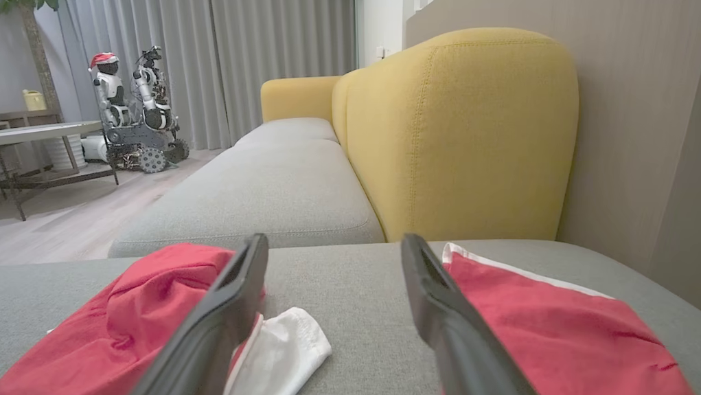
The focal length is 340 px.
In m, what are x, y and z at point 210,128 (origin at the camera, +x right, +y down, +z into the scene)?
(-1.515, -0.742, 3.618)

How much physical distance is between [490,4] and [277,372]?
1011 mm

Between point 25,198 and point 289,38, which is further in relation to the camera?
point 289,38

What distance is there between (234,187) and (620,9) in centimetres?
78.5

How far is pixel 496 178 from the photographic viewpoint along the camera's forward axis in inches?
23.45

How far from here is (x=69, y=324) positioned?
0.777ft

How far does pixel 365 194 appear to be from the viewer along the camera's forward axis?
933 mm

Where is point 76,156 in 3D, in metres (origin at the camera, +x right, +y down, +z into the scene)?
(-2.462, -0.375, 2.886)

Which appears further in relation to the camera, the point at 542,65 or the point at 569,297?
the point at 542,65

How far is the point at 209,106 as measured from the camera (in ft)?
11.68

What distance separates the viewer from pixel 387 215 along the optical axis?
708 millimetres

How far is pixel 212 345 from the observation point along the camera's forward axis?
0.223ft

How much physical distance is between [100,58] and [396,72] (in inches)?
138.06

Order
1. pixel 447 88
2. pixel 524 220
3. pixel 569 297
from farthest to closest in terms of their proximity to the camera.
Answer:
1. pixel 524 220
2. pixel 447 88
3. pixel 569 297

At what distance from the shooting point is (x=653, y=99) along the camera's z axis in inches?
18.88

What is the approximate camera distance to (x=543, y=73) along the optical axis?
0.56 meters

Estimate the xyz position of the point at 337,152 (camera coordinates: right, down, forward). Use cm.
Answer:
(-5.2, -17.6, 133.3)

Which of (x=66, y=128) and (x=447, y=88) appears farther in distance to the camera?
(x=66, y=128)

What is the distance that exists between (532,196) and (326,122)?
6.828ft

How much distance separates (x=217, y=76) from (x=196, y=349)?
3.89m

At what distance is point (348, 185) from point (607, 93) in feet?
1.81

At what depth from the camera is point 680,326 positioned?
321 millimetres

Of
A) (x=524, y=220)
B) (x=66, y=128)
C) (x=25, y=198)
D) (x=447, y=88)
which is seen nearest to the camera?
(x=447, y=88)
